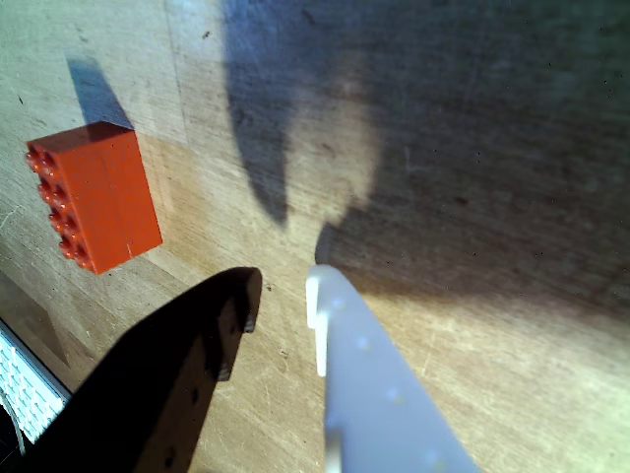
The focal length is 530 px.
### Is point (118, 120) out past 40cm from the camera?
no

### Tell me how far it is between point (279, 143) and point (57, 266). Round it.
20cm

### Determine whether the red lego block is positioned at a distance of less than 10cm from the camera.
no

